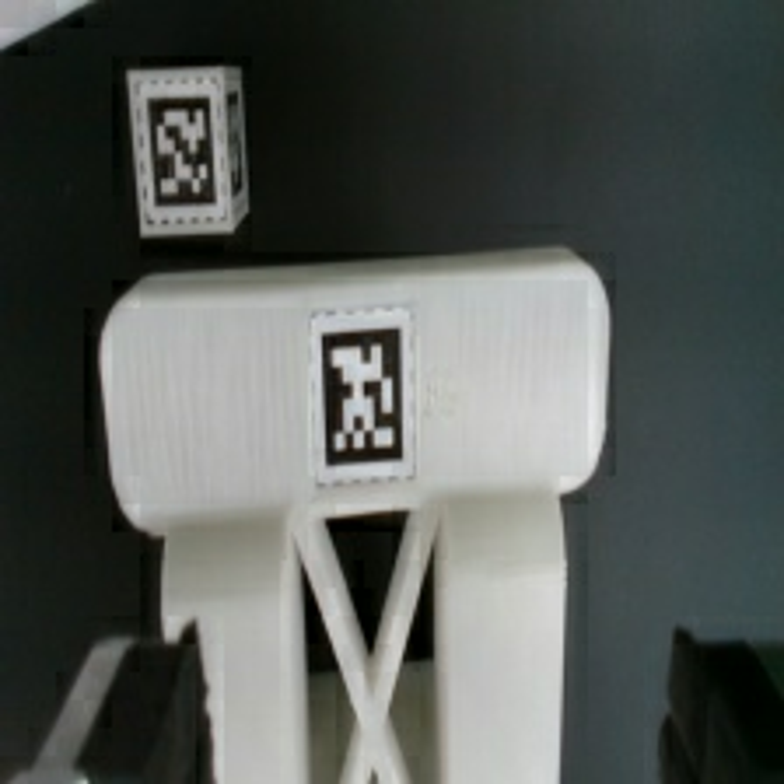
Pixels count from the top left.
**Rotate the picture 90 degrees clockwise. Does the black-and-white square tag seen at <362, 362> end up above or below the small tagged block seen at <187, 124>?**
Below.

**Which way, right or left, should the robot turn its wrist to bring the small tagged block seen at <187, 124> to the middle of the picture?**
Left.

